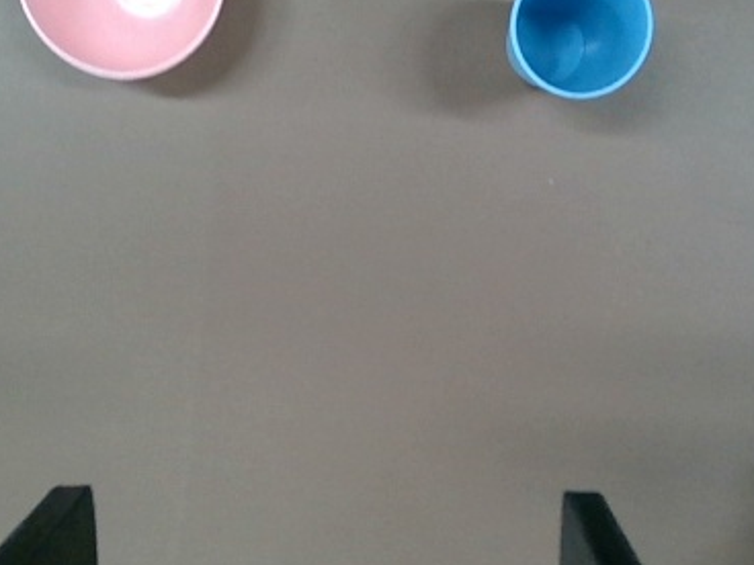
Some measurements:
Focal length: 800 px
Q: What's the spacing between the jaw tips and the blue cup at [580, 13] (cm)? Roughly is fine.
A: about 44 centimeters
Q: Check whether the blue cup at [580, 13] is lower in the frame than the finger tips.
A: no
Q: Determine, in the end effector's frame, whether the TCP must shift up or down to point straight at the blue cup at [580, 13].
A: up
